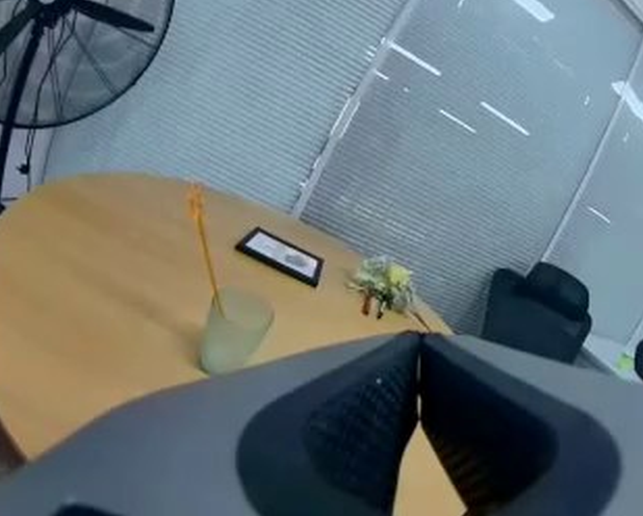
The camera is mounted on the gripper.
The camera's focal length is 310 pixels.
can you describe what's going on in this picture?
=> a gripper is reaching over a light wooden table that has a frosted cup with an orange stem in it, a black picture frame and a small bunch of flowers. behind the table are windows covered with blinds, a black chair and a large fan.
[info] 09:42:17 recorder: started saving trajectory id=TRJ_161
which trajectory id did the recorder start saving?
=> the recorder started saving trajectory TRJ_161.
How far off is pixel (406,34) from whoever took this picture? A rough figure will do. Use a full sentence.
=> Relative to the camera, pixel (406,34) sits at a depth of 35 inches.
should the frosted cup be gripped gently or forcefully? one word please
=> gently
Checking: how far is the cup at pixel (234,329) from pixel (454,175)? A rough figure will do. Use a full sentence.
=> Pixel (454,175) lies at a distance from the cup at pixel (234,329) of about 39 inches.
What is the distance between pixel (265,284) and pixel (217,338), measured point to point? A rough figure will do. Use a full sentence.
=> Taking depth into account, pixel (265,284) and pixel (217,338) are 11 inches apart.
